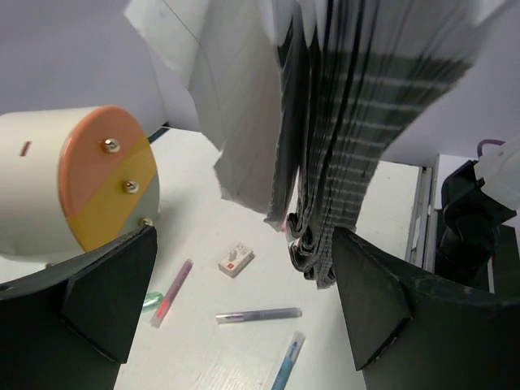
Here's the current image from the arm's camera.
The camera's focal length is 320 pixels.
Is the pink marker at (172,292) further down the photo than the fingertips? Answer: Yes.
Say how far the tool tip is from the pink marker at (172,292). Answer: 38.6 centimeters.
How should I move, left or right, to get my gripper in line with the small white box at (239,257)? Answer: Left.
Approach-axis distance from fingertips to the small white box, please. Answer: 17.1 centimeters.
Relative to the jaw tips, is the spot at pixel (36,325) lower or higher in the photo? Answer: Lower.
